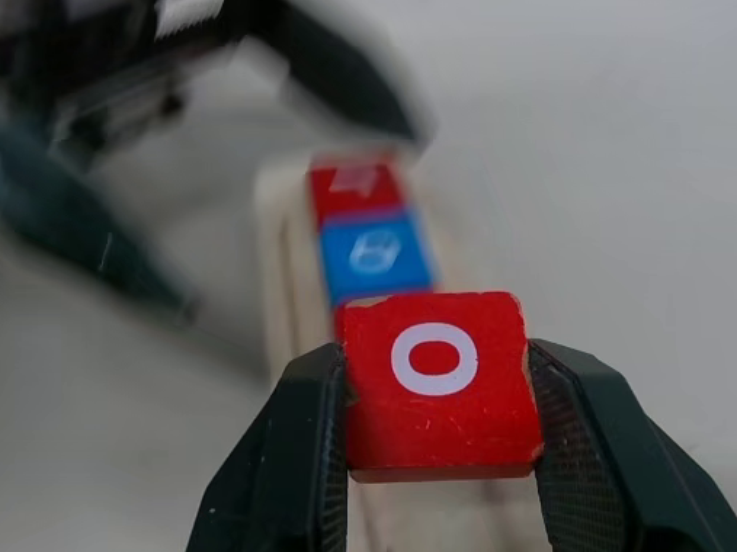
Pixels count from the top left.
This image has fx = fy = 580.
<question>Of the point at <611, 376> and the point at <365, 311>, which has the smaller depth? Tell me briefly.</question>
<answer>Pretty sure it's the point at <611, 376>.</answer>
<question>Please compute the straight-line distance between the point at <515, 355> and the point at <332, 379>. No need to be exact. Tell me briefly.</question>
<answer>I get 33 millimetres.</answer>
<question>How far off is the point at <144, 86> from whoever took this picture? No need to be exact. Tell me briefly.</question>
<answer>Looks like 150 millimetres.</answer>
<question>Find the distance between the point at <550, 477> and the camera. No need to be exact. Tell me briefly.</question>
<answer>Maybe 82 millimetres.</answer>
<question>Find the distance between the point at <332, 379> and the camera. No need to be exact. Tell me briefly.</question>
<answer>Roughly 82 millimetres from the viewpoint.</answer>
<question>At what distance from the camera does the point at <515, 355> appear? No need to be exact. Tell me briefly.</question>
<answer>95 millimetres from the camera.</answer>
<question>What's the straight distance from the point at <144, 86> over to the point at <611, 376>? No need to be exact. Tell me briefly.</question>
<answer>132 millimetres or so.</answer>
